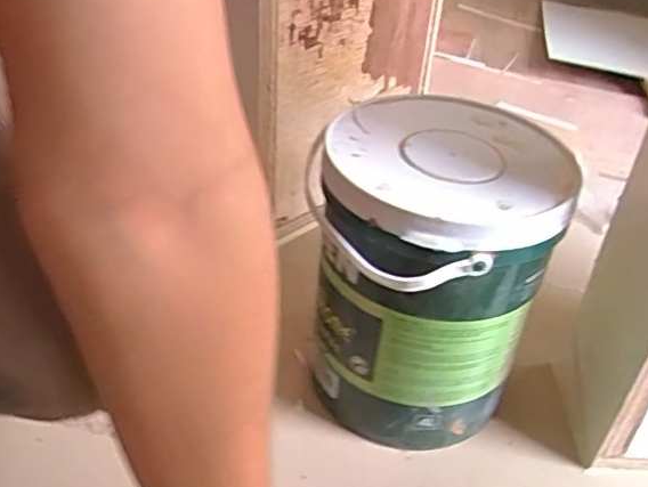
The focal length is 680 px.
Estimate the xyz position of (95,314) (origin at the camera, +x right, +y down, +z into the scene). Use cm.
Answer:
(-7.4, 2.3, 22.5)

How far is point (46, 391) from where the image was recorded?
10.63 inches

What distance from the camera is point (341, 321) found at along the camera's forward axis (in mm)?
478

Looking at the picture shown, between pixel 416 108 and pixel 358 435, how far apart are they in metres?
0.25

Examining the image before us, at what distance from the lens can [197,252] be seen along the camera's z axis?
22.7cm

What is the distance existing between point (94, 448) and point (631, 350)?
39.5 centimetres

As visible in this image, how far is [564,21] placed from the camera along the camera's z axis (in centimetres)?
140.3

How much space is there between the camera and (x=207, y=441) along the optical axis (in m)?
0.25

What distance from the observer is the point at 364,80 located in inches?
27.84

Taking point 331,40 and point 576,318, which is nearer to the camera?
point 576,318

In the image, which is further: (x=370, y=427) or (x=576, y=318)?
(x=576, y=318)

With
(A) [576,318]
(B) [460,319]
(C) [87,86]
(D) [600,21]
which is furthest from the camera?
(D) [600,21]

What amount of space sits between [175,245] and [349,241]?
0.685 feet

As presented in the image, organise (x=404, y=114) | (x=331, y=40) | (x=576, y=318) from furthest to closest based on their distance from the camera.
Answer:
1. (x=331, y=40)
2. (x=576, y=318)
3. (x=404, y=114)

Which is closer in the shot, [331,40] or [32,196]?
[32,196]

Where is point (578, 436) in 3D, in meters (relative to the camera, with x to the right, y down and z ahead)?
(0.202, 0.153, 0.522)

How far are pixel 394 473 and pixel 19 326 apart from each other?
1.052 ft

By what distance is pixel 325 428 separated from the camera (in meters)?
0.51

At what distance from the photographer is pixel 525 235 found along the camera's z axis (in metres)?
0.39

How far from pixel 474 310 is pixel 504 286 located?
0.03m

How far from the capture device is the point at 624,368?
18.40 inches

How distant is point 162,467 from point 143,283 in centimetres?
8.8

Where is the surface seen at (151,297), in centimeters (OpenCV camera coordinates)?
(-5.5, 1.7, 22.1)
